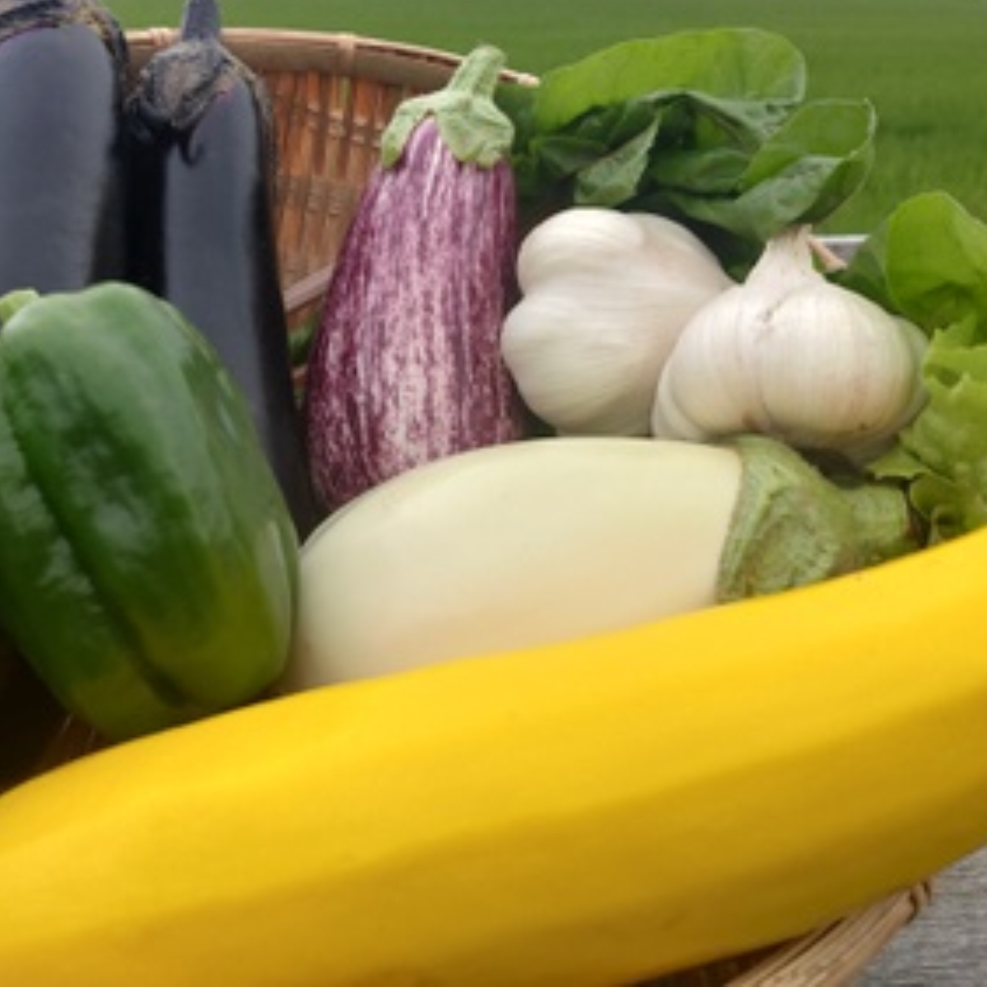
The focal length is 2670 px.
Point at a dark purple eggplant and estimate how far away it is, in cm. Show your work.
Position in the image: (218, 225)
Edges: (190, 1), (302, 533)
Size in pixels = sqrt((302 - 190)**2 + (533 - 1)**2) = 544 px
Real size ~ 14.2 cm
Distance = focal length * real size / size in pixels = 2670 * 14.2 / 544 = 69.7 cm
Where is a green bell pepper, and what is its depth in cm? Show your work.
Position in the image: (110, 505)
Edges: (1, 299), (222, 708)
Size in pixels = sqrt((222 - 1)**2 + (708 - 299)**2) = 465 px
Real size ~ 9.8 cm
Distance = focal length * real size / size in pixels = 2670 * 9.8 / 465 = 56.3 cm
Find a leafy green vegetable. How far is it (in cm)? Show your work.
Position in the image: (694, 134)
Edges: (516, 124), (873, 148)
Size in pixels = sqrt((873 - 516)**2 + (148 - 124)**2) = 358 px
Real size ~ 9.6 cm
Distance = focal length * real size / size in pixels = 2670 * 9.6 / 358 = 71.6 cm
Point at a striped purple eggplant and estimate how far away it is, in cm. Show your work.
Position in the image: (421, 295)
Edges: (334, 509), (481, 47)
Size in pixels = sqrt((481 - 334)**2 + (509 - 47)**2) = 485 px
Real size ~ 12.5 cm
Distance = focal length * real size / size in pixels = 2670 * 12.5 / 485 = 68.8 cm
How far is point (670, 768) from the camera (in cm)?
50.5
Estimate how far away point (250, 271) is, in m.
0.686
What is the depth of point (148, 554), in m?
0.556
